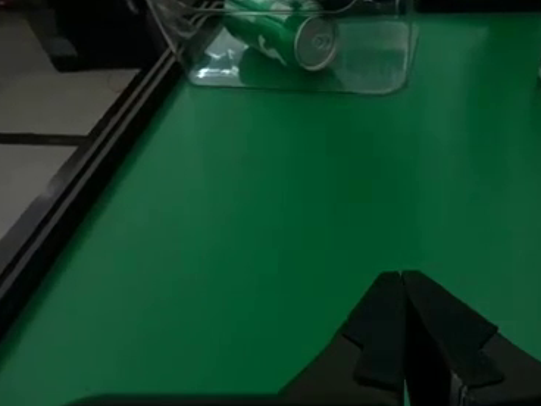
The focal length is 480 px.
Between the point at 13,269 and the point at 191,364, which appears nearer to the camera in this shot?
the point at 191,364

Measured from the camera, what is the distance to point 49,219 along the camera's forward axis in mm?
386

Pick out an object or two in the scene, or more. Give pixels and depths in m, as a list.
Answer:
- green can [278, 21]: 0.446 m

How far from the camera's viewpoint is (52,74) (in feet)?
8.338

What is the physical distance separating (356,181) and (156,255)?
0.517 feet

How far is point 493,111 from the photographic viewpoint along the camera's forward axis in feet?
1.295

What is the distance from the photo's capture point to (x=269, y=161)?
16.01 inches

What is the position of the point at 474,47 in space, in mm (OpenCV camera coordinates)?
(212, -163, 472)

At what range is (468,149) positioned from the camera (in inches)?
14.51

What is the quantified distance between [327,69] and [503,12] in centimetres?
22.5

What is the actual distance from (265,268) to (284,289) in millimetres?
23

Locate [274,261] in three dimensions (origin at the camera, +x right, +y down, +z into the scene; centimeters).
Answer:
(0.4, 4.0, 33.2)

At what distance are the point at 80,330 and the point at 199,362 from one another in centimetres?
8.7

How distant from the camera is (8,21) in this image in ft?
10.246

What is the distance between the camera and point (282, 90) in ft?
1.570

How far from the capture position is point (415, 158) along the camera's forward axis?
0.374 metres

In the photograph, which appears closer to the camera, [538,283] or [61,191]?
[538,283]

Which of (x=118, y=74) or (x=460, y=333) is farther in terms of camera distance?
(x=118, y=74)
